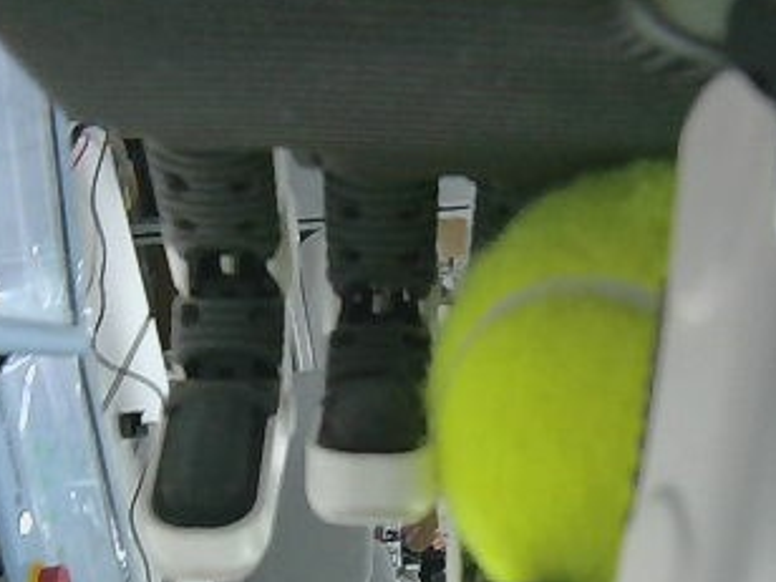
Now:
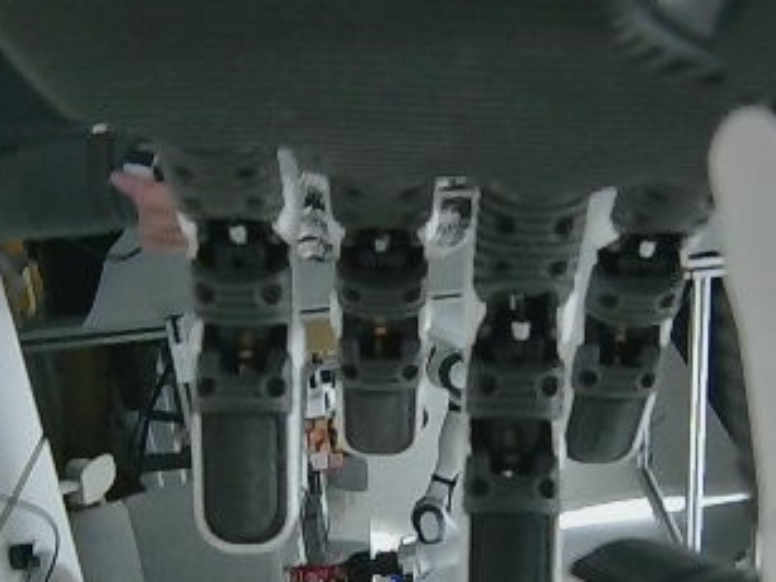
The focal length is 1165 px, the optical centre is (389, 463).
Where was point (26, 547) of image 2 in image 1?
[135, 417]
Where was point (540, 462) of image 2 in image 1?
moved
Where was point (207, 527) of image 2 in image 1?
moved
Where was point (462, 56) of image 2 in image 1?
on the gripper
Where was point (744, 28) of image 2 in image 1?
on the gripper
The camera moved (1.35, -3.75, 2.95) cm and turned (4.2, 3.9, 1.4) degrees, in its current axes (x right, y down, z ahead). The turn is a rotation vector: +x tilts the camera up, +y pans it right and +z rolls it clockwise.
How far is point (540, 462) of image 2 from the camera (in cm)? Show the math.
In image 1: it moved, so can't triangulate
Depth ≈ 20.7 cm
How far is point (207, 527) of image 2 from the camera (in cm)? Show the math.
In image 1: it moved, so can't triangulate
Depth ≈ 20.5 cm
